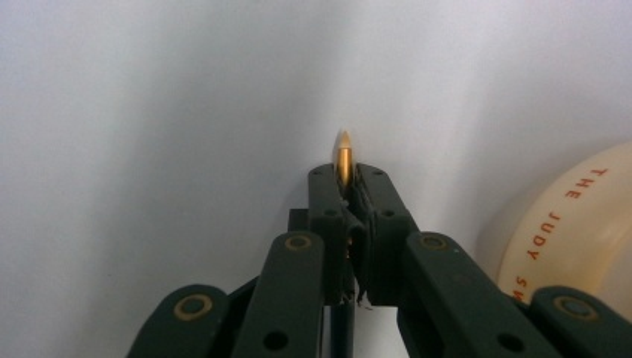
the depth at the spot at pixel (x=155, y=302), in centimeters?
11.6cm
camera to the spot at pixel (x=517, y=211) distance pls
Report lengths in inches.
4.4in
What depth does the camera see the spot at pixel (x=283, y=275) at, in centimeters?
6.1cm
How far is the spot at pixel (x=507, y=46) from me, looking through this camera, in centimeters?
10.5cm
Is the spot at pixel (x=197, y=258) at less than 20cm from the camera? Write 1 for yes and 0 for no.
1
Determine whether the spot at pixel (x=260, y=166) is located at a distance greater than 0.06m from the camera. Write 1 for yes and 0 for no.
1
